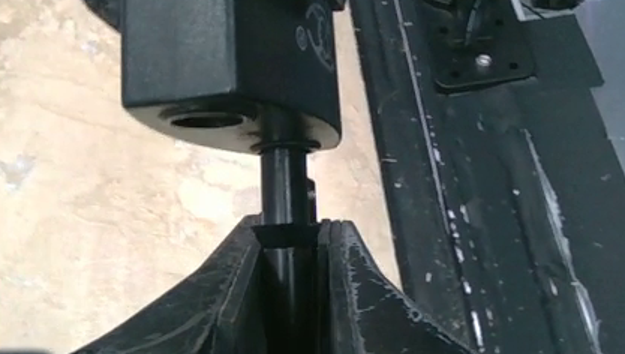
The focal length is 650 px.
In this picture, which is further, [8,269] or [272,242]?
[8,269]

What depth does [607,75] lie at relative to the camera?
42.8cm

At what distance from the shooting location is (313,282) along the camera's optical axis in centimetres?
11.8

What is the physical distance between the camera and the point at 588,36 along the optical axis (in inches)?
17.51

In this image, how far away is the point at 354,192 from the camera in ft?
1.366

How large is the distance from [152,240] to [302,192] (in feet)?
1.048

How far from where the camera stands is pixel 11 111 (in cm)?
48.0

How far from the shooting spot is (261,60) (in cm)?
7.8

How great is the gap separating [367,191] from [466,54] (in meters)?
0.124

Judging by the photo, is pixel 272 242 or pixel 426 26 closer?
pixel 272 242

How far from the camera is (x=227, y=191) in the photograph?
427mm

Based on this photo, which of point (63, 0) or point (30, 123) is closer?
point (30, 123)

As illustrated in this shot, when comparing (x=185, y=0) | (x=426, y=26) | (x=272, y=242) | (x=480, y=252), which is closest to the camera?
(x=185, y=0)

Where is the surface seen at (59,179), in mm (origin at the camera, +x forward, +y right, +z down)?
(446, -173, 1)

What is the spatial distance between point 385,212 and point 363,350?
1.094 feet

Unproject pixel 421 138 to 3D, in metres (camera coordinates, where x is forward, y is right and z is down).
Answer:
(0.428, 0.073, -0.026)

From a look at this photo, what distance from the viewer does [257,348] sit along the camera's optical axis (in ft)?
0.345

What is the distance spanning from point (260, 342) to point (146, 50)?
54mm

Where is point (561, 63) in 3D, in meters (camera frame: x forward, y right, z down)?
(0.437, 0.173, -0.079)

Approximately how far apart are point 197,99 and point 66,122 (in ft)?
1.405

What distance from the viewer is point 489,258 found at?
1.252ft

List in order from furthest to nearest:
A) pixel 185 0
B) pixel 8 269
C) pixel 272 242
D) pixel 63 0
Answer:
pixel 63 0, pixel 8 269, pixel 272 242, pixel 185 0

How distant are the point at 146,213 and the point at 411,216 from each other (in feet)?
0.562
